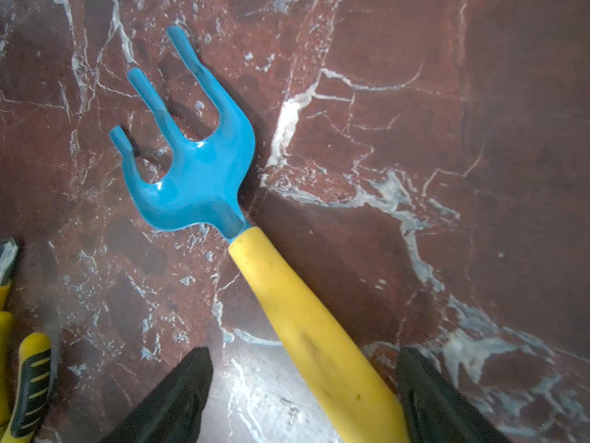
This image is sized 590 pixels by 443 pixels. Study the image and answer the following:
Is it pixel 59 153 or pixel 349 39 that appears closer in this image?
pixel 349 39

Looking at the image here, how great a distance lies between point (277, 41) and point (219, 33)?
3.8cm

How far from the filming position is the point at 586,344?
0.282 feet

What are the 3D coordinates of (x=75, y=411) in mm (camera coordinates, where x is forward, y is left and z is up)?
(166, 142, -114)

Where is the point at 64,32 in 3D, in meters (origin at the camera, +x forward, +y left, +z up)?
(0.187, 0.171, 0.131)

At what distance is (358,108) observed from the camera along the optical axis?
115mm

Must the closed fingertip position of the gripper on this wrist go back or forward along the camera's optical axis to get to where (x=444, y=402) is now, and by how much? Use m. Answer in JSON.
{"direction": "back", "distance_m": 0.030}

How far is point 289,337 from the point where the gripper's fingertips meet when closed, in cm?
0.9

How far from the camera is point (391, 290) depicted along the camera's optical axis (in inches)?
4.24

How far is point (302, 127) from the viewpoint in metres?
0.123

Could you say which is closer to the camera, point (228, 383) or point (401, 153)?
point (401, 153)

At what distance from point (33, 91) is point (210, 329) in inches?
8.78

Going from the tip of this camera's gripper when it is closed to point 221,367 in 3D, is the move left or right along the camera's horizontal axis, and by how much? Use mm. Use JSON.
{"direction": "left", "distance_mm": 42}

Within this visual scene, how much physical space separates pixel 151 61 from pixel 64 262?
0.457 feet

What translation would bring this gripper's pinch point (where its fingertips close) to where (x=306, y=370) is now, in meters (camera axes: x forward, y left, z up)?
(-0.001, -0.001, -0.003)

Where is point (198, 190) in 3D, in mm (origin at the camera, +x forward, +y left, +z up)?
(130, 50, 15)

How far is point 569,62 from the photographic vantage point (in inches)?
3.54

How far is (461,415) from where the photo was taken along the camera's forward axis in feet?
0.204

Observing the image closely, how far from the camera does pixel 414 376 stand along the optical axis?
0.267 ft

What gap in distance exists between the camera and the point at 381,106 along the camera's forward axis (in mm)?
112

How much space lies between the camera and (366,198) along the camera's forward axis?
0.369ft

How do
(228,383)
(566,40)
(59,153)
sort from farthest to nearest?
(59,153), (228,383), (566,40)

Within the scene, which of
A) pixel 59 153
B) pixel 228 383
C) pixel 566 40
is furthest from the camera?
pixel 59 153

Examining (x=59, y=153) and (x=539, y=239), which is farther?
(x=59, y=153)

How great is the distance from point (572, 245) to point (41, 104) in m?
0.324

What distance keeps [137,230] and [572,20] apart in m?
0.225

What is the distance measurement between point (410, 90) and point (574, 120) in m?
0.059
